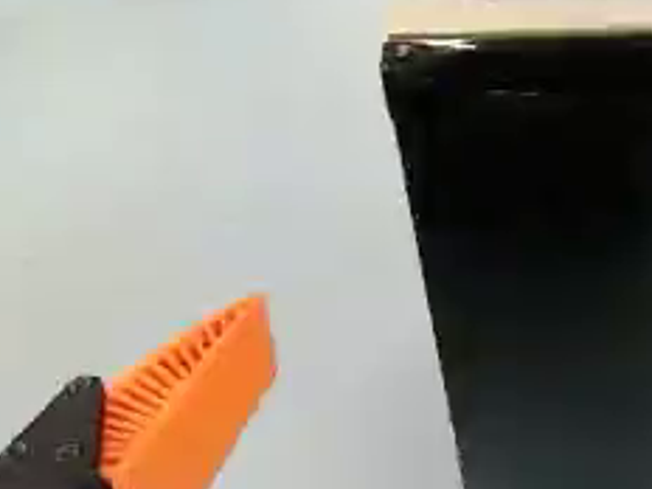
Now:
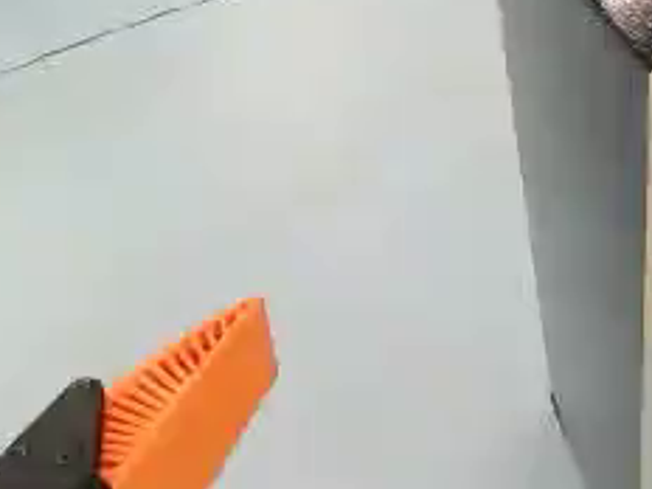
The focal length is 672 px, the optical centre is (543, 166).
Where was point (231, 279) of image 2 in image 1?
[259, 161]
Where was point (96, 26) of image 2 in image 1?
out of view
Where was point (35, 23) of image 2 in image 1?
out of view
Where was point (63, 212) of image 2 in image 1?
[146, 79]
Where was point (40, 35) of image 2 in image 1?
out of view
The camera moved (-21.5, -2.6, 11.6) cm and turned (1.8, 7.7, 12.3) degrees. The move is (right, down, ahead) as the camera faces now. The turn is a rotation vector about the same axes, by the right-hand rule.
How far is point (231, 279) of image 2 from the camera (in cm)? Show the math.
Match in image 1: (259, 161)
Lens distortion: small
Without the rotation = (259, 161) rotated by (-1.8, -7.7, -12.3) degrees = (154, 257)
Disparity in x = 154 - 231 = -77 px
Pixels from centre = 154 - 543 = -389 px
Depth = (focal length * move right - pixels from centre * move ahead) / disparity = (672 * (-21.5) - (-389) * 11.6) / (-77) = (-14448 - (-4512.4)) / (-77) = -9935.6 / (-77) = 129.0 cm
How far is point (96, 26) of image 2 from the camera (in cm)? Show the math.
Match in image 1: out of view, so can't triangulate
Depth ~ 221.7 cm
